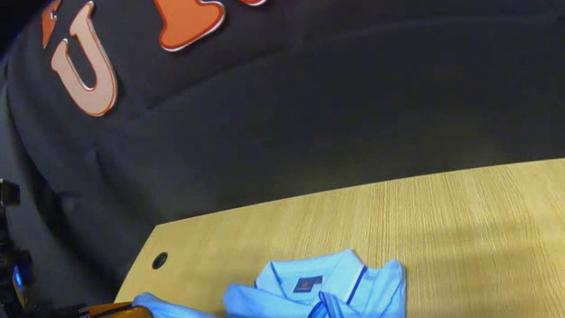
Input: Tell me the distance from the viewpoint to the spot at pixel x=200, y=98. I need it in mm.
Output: I'd estimate 420 millimeters.
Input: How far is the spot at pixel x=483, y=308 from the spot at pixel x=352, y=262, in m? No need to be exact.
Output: About 0.18 meters apart.
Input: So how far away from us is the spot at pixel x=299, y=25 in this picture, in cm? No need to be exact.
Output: That's 31 centimeters.
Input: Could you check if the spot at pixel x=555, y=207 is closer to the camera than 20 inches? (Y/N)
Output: Y
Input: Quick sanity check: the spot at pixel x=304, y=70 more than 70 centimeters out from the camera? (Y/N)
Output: N
